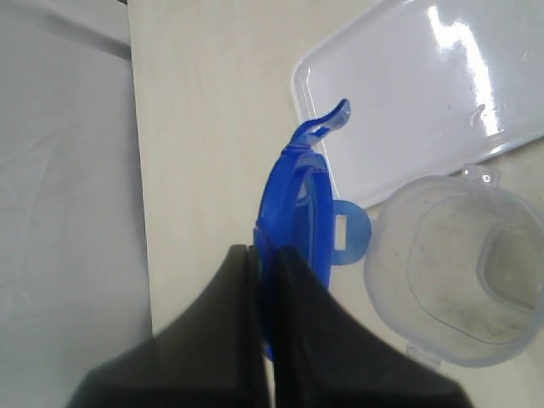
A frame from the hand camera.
Of pixel 64,172 and pixel 495,306, nearest the camera position is pixel 495,306.
Seen from the camera, pixel 263,93 lies at a depth of 53.0 cm.
The z-distance from the camera to pixel 484,35 is 35.0 cm.
Seen from the camera, pixel 381,179 lies at a depth of 39.8 cm.
The distance between the lens and pixel 331,56 is 46.0 cm.
